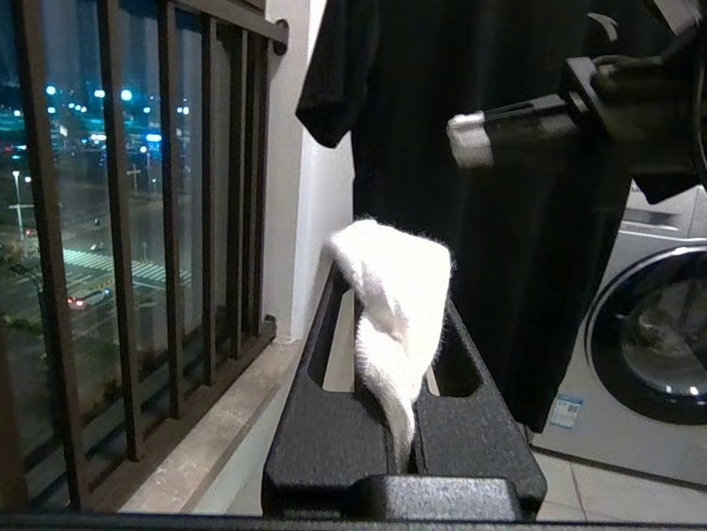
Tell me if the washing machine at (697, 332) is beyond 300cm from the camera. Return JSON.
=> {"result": false}
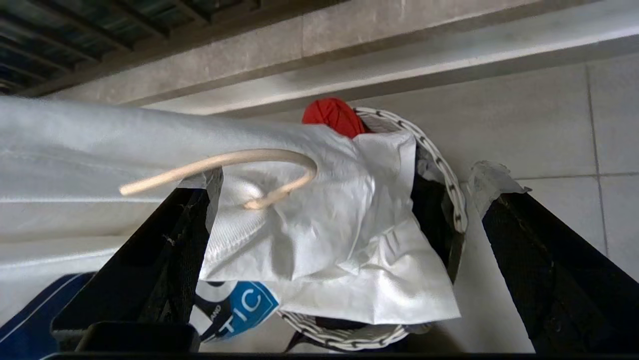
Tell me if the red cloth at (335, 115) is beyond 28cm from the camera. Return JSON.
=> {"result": true}
